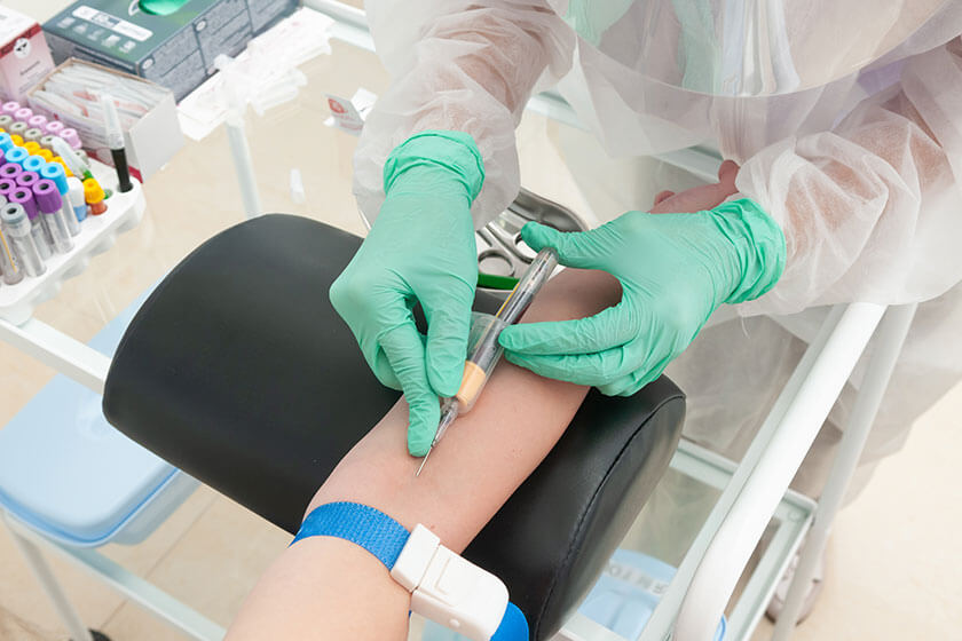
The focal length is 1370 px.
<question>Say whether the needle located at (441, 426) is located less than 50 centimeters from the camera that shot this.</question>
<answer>no</answer>
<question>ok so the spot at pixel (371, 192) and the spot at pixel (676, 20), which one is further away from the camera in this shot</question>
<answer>The spot at pixel (371, 192) is the more distant one.</answer>
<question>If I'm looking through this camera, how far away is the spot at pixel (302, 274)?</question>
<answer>About 91.9 centimeters.</answer>
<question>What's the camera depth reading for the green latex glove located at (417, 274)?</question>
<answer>84.3 centimeters or so.</answer>
